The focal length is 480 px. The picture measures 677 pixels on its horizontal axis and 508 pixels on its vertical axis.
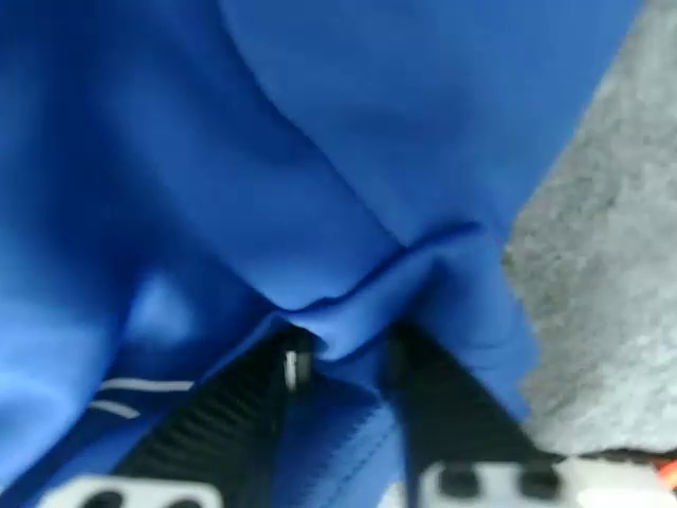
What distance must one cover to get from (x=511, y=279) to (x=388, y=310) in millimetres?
36

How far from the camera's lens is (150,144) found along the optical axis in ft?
0.316

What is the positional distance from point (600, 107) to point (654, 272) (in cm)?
6.5

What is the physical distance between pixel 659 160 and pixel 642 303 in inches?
2.22

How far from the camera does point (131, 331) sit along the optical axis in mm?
117

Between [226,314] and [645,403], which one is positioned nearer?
[226,314]

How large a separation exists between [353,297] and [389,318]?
1.2 cm

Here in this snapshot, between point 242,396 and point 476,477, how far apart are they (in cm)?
4.7

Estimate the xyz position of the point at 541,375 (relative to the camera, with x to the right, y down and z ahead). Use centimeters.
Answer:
(7.1, 4.2, 16.2)

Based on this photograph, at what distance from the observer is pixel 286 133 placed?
0.099 meters

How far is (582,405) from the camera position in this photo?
0.175 meters

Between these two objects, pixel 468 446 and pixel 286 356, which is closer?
pixel 468 446

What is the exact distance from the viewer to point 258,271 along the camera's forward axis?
0.110 meters

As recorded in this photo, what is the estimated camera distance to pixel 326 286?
11.2 centimetres

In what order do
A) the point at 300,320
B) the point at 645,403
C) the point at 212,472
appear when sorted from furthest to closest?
the point at 645,403, the point at 300,320, the point at 212,472

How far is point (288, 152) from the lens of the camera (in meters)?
0.101

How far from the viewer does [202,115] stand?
94mm

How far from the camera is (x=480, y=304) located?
0.114 metres

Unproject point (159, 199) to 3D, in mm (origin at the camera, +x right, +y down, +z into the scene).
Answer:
(-36, -11, 103)

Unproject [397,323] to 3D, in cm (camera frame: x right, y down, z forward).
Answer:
(1.7, 1.8, 12.0)

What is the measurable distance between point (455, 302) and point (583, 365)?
3.01 inches

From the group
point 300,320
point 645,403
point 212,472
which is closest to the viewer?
point 212,472
